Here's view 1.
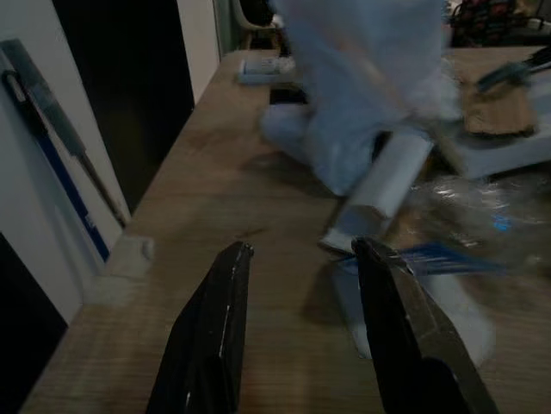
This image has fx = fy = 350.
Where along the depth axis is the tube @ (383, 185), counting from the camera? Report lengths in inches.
8.7
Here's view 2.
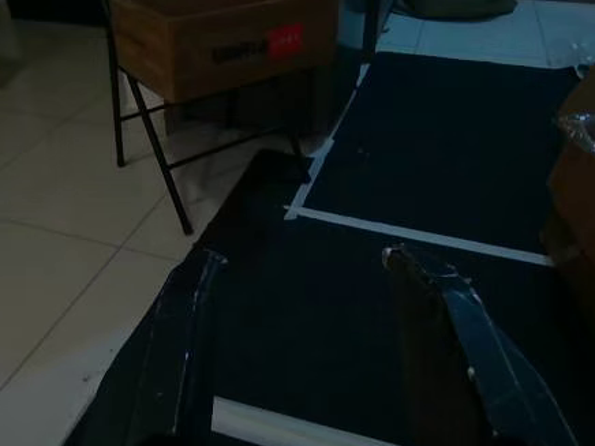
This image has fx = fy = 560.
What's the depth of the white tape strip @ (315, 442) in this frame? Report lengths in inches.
38.4
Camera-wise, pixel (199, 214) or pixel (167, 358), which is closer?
pixel (167, 358)
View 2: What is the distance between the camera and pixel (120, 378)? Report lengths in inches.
2.9
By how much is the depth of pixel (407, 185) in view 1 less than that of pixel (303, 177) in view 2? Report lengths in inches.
55.4
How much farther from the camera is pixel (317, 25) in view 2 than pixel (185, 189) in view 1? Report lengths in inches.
39.2
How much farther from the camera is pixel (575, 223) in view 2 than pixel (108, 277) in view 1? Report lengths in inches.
40.8
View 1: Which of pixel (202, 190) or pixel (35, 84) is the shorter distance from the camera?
pixel (202, 190)
